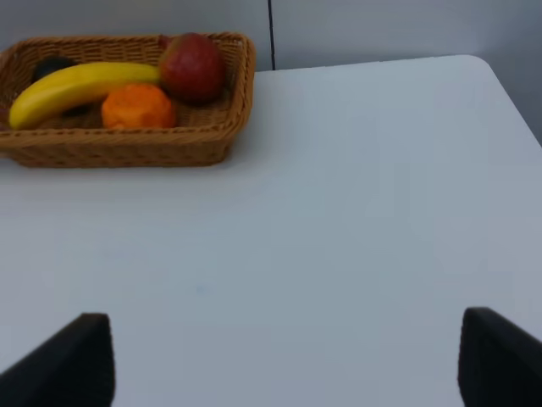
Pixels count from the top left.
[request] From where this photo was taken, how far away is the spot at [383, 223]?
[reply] 488 mm
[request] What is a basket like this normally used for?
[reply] It is normally used for holding or carrying items such as food.
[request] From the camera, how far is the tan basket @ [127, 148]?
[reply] 521 mm
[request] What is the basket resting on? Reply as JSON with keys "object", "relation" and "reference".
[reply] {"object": "basket", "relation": "on", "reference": "white table"}
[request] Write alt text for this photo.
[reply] A brown woven basket of fruit, including a banana and an orange, sits near the far left of a mostly empty white table.
